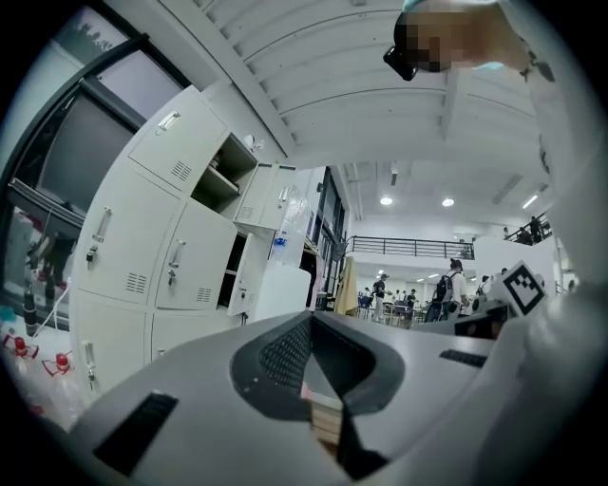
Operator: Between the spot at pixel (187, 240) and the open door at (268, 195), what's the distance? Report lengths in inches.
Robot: 17.9 in.
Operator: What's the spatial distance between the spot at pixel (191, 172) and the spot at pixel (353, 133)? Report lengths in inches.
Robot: 67.7 in.
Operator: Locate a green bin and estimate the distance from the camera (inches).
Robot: Not in this picture.
